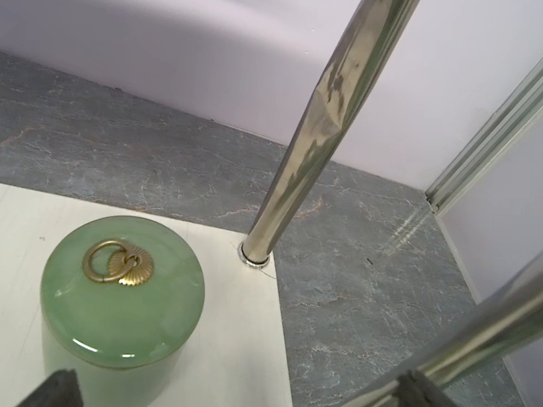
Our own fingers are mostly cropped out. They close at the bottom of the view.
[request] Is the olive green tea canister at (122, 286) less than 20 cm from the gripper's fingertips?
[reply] Yes.
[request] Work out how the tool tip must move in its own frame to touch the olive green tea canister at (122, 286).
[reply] 5.4 cm to the left, then 3.1 cm down, then 7.5 cm forward.
